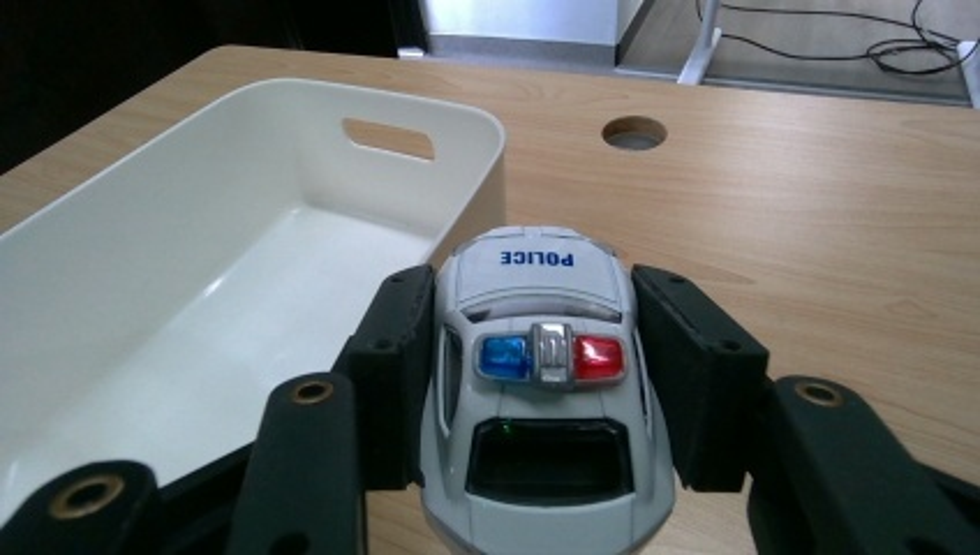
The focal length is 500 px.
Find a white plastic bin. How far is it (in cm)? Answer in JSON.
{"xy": [192, 276], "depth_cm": 32.1}
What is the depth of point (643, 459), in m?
0.075
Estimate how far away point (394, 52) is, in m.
1.474
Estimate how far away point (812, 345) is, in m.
0.252
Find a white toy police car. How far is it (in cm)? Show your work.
Location: (548, 468)
Edge pixels: (431, 390), (650, 390)
Span in pixels = 650 - 431 = 219 px
Real span ≈ 3.6 cm
Distance from the camera = focal length × real span / span in pixels = 500 × 3.6 / 219 = 8.2 cm
